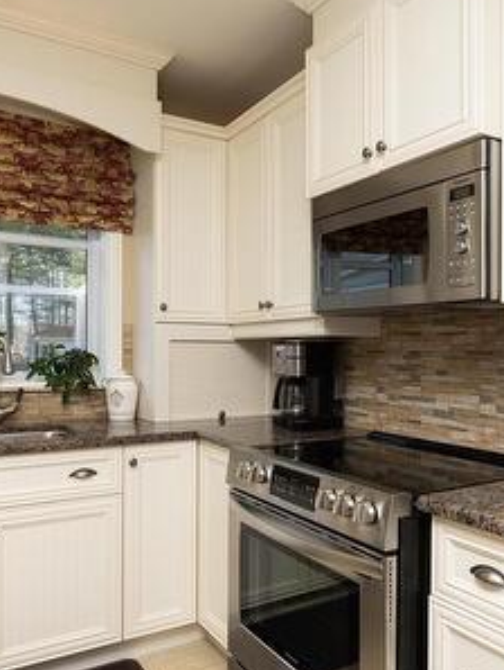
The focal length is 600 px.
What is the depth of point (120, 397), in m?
2.781
